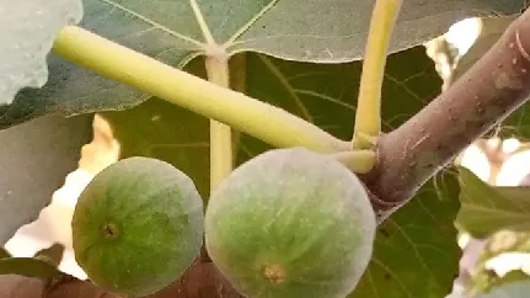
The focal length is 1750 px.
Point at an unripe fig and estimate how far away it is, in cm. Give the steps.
Pixel: (292, 232)
Endpoints: (226, 177), (355, 286)
Size in pixels = √((355 - 226)² + (286 - 177)²) = 169 px
Actual size ≈ 3.6 cm
Distance from the camera = focal length × actual size / size in pixels = 1750 × 3.6 / 169 = 37.3 cm
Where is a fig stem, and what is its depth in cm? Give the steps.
Pixel: (193, 91)
Endpoints: (55, 40), (343, 150)
Size in pixels = √((343 - 55)² + (150 - 40)²) = 308 px
Actual size ≈ 7.0 cm
Distance from the camera = focal length × actual size / size in pixels = 1750 × 7.0 / 308 = 39.8 cm
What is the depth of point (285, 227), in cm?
36.4
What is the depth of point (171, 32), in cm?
46.0
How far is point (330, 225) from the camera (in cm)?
36.6
